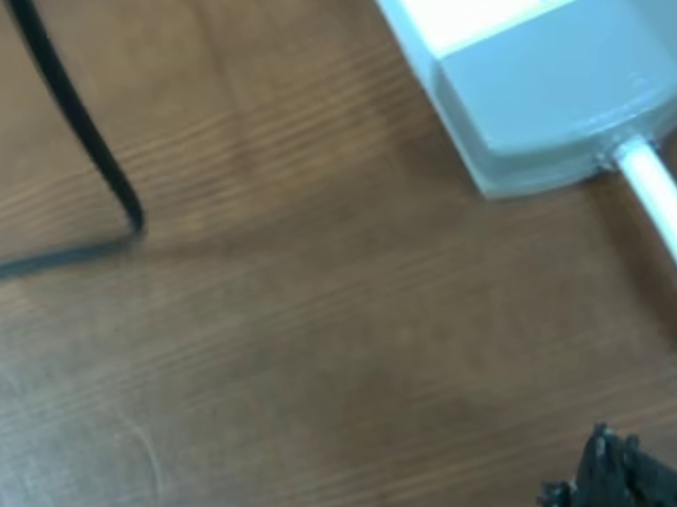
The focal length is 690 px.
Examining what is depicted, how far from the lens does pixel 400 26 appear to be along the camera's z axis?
182 millimetres

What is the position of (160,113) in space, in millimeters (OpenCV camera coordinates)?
(-53, -42, 198)

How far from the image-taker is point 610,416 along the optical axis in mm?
158

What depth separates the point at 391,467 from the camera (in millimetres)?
160

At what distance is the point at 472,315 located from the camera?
168 millimetres

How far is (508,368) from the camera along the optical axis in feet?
0.535

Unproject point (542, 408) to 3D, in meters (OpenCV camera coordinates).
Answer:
(0.044, 0.034, 0.160)

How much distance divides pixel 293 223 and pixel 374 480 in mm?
65

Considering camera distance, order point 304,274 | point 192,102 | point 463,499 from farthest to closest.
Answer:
point 192,102 → point 304,274 → point 463,499

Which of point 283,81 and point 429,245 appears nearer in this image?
point 429,245

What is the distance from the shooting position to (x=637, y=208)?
170 millimetres

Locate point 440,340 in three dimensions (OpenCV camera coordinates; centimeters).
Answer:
(2.3, 2.0, 16.7)

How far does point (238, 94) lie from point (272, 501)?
4.32 inches

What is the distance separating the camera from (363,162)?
7.24 inches

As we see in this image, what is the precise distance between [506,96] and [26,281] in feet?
0.445

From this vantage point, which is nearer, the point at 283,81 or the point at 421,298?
the point at 421,298

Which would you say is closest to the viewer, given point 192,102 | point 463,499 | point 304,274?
point 463,499

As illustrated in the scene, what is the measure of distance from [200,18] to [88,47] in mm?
38

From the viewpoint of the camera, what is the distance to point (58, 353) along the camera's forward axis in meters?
0.178

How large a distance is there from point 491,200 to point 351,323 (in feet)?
0.151

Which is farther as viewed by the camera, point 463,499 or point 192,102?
point 192,102

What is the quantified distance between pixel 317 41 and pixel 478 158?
65 millimetres

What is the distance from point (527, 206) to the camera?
0.572 ft
